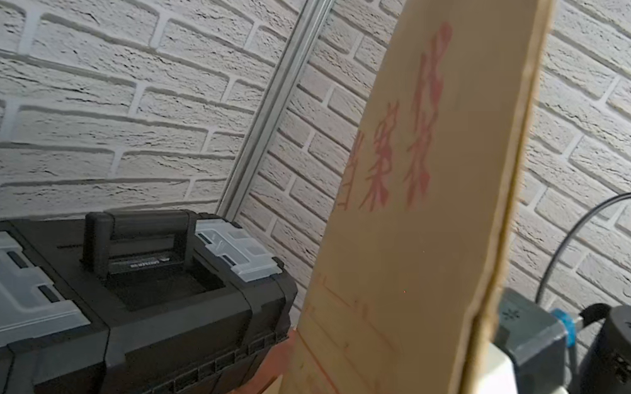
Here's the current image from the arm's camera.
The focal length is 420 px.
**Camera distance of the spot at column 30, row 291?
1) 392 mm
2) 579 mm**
1

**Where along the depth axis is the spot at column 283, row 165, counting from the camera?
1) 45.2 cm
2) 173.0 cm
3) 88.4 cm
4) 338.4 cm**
3

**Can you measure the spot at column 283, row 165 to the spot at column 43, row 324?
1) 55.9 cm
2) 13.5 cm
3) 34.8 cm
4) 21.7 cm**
1

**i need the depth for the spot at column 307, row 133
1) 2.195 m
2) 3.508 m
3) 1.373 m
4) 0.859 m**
4

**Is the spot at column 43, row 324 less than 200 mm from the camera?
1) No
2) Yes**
1

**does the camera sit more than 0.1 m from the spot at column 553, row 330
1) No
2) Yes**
2

